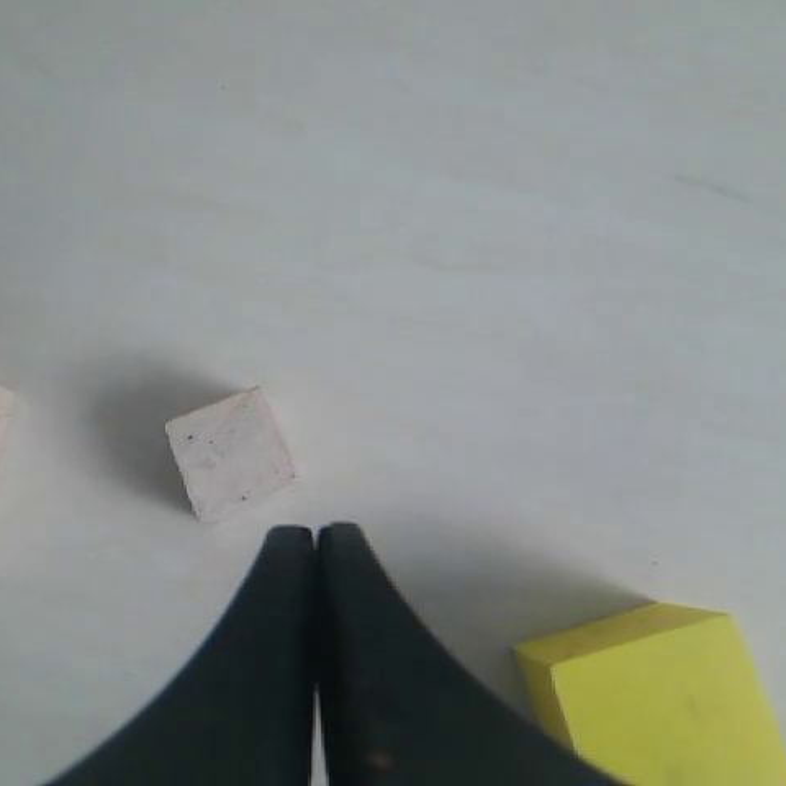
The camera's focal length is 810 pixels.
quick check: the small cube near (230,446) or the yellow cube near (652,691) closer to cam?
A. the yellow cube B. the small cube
A
